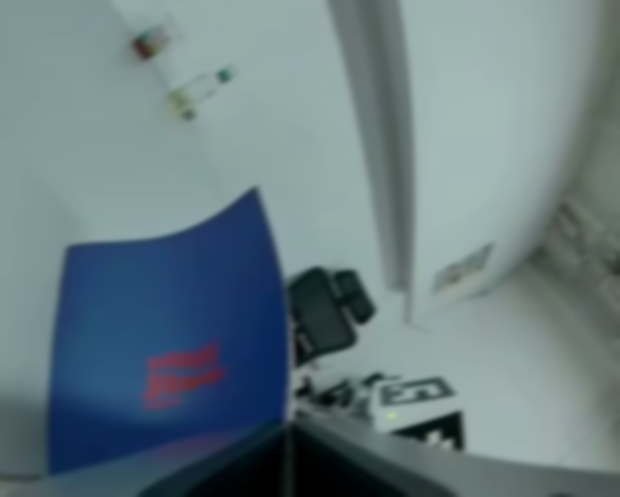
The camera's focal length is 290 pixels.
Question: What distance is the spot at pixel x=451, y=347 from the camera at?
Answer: 2.54 meters

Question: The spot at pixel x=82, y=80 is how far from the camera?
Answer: 0.29 meters

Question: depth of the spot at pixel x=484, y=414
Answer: 2.13 meters

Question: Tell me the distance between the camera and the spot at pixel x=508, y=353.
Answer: 2.37 meters

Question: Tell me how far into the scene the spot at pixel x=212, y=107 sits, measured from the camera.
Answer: 0.89 meters

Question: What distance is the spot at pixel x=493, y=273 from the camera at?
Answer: 2.58 meters

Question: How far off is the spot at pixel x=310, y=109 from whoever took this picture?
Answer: 1.03 meters

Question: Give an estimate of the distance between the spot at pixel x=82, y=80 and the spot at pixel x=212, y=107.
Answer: 0.65 meters

